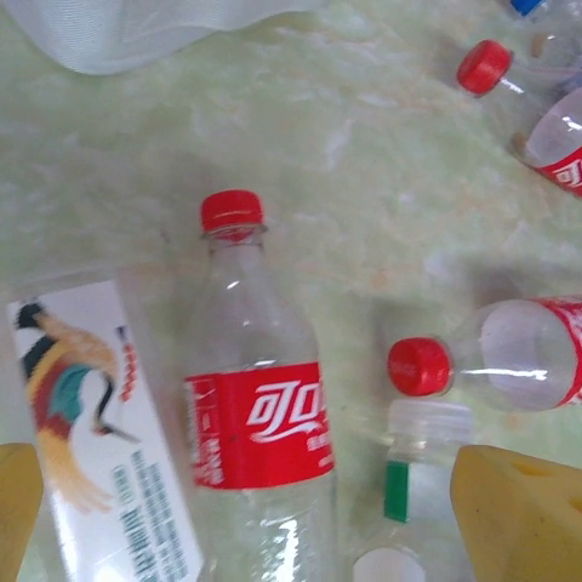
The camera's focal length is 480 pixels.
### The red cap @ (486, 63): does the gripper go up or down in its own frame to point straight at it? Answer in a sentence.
It's up.

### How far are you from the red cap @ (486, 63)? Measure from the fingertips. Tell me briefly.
roughly 30.4 cm

